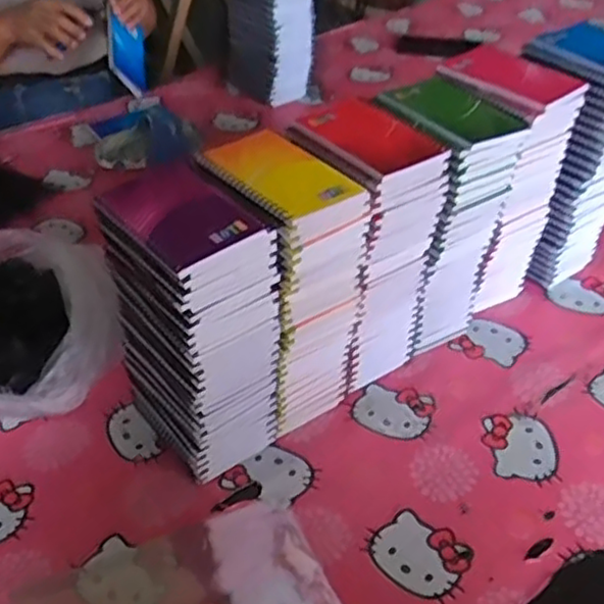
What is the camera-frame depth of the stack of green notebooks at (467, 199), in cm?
75.8
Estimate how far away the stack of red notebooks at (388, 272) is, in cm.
72.4
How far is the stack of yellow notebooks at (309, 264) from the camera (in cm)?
67.6
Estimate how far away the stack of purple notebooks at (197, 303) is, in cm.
63.8
